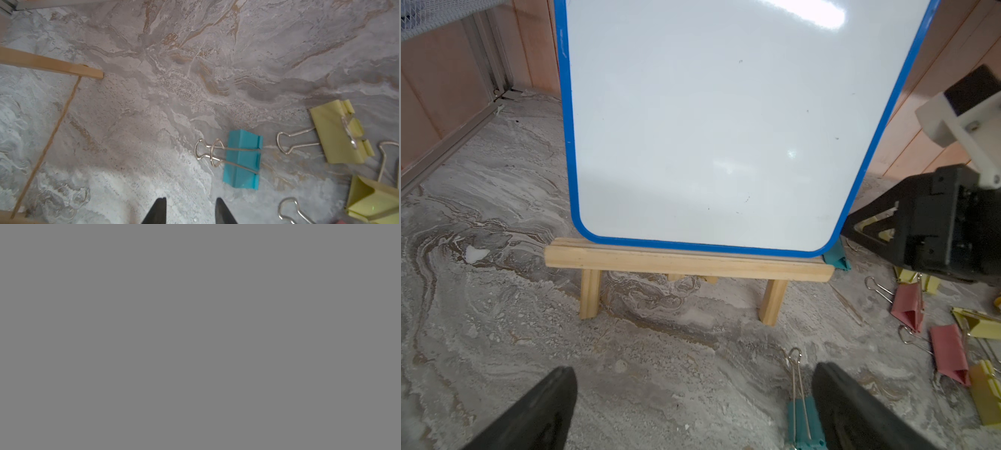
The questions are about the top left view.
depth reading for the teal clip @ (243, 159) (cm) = 14.1
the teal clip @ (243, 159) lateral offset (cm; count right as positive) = +4.8
